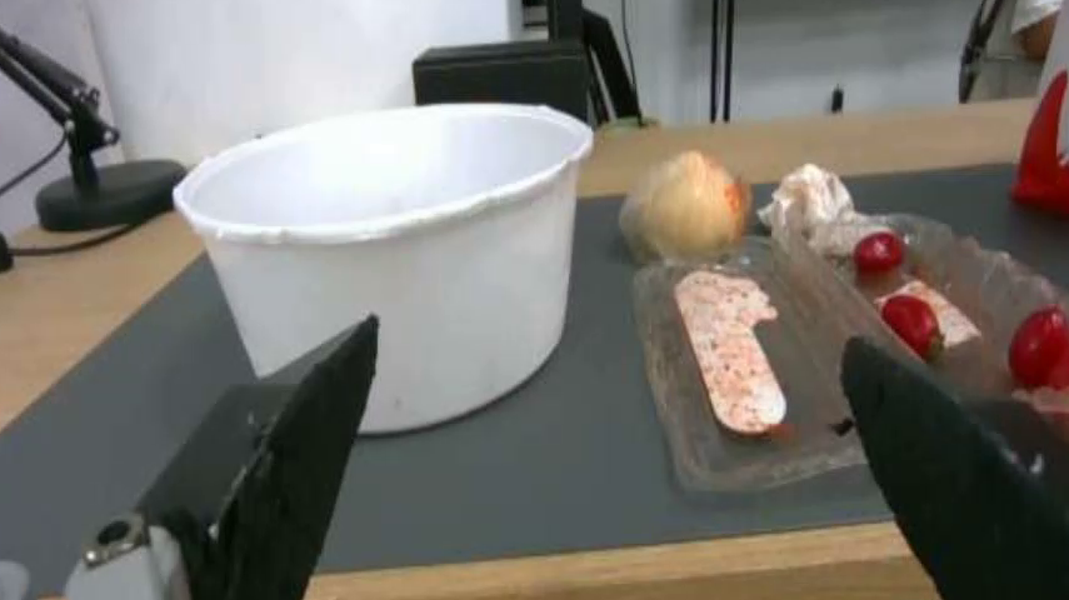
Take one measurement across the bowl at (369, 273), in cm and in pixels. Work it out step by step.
Real size ≈ 18.0 cm
Opposite edges: (222, 290), (571, 251)
Size in the image = √((571 − 222)² + (290 − 251)²) = 351 px
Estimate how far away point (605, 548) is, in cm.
25.1
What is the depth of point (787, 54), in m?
2.970
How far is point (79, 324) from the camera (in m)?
0.443
